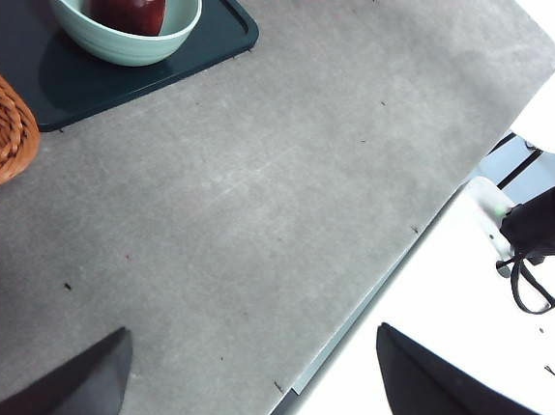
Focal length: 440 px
[request] Suppose the image is cut down the middle and the two halves trade places. Would the part of the bowl at (118, 47) then sit in the left-hand half? Return JSON.
[reply] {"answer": "no"}
[request] Which edge of the image, left or right, is the gripper closer to than the red apple at (133, 16) is? Return JSON.
[reply] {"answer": "right"}
